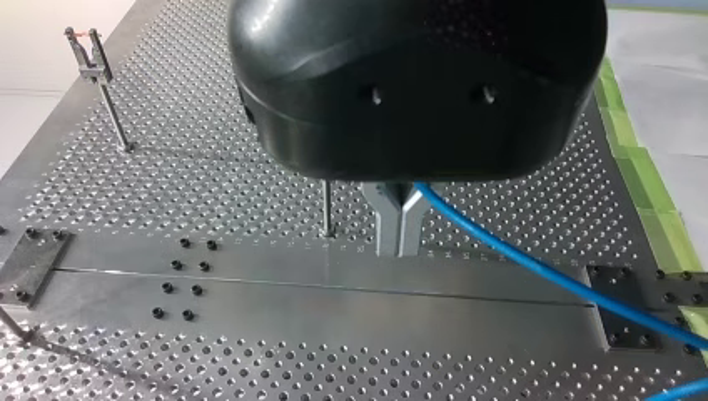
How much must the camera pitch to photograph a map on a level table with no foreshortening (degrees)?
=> 44°
